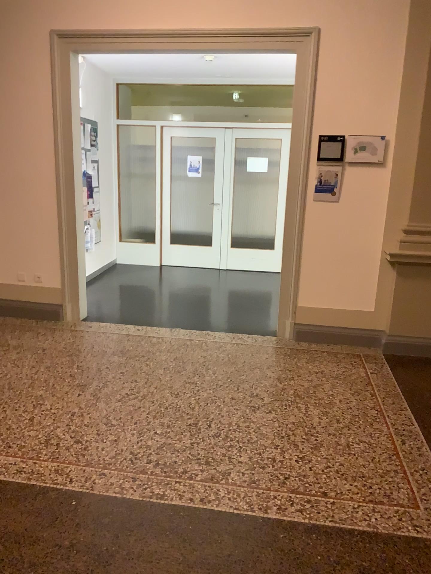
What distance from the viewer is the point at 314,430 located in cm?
283

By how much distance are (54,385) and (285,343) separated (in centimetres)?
200

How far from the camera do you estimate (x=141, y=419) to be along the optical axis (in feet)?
9.56

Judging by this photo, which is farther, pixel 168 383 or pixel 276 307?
pixel 276 307

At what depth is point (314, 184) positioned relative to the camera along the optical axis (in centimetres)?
406

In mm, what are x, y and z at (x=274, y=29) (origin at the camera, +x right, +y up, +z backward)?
(476, 2023, -3840)

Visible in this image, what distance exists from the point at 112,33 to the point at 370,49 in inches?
83.5

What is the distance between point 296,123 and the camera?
13.0 feet

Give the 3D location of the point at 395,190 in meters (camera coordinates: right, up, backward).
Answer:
(1.50, 0.75, -3.98)

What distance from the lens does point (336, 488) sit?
2314mm

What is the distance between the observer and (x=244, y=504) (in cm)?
219

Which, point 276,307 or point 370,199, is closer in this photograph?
point 370,199

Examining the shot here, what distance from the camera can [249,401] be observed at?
3.19m

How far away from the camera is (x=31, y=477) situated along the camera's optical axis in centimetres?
233

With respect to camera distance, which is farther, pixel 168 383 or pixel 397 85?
pixel 397 85

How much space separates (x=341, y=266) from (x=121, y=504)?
2.78 metres

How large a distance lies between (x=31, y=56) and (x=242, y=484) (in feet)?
12.9

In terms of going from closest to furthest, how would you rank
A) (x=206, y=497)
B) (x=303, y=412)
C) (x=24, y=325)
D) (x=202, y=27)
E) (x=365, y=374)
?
(x=206, y=497) → (x=303, y=412) → (x=365, y=374) → (x=202, y=27) → (x=24, y=325)

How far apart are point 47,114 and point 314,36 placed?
93.7 inches

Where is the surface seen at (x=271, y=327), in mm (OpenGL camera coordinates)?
(553, -453, -4633)

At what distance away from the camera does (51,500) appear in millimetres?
2186

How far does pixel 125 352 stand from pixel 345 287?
199cm

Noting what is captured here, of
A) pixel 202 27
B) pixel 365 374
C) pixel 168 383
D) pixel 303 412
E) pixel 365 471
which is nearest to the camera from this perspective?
pixel 365 471
